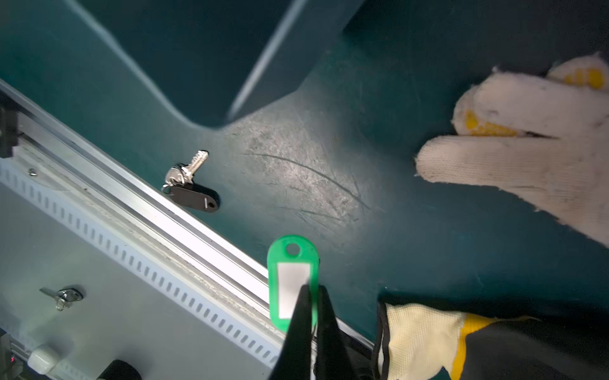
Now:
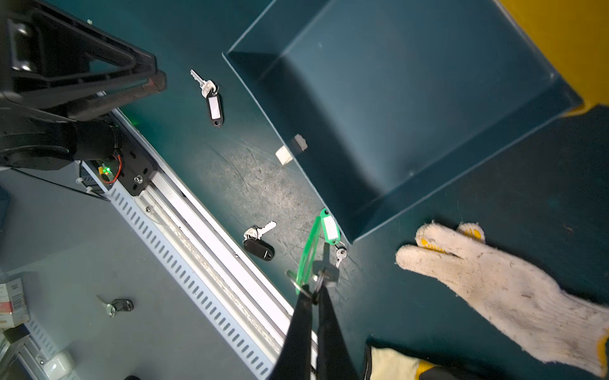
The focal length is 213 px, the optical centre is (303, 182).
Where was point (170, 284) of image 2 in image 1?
[111, 265]
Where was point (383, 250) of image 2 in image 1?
[392, 157]
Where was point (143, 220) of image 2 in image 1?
[38, 191]
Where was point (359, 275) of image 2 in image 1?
[355, 206]
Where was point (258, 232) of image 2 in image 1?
[184, 172]
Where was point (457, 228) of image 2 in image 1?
[548, 75]
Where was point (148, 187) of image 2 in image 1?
[23, 142]
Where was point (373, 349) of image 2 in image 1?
[389, 308]
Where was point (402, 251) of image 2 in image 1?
[427, 152]
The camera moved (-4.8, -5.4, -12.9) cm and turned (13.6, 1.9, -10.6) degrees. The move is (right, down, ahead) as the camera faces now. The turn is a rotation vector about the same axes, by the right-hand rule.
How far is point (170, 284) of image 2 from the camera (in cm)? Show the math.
In image 1: (111, 265)
Lens distortion: small, but non-square pixels can throw off triangulation
Depth by eye ≈ 36.9 cm
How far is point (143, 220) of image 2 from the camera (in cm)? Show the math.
In image 1: (38, 191)
Lens distortion: small
Without the rotation = (38, 191) rotated by (-13.6, -1.9, 10.6) degrees = (14, 191)
Parallax in x = 14 - 143 = -129 px
Pixels from centre = 14 - 303 = -289 px
Depth = (focal length × move right - pixels from centre × move ahead) / parallax = (213 × (-4.8) - (-289) × (-12.9)) / (-129) = (-1022.4 - 3728.1) / (-129) = -4750.5 / (-129) = 36.8 cm
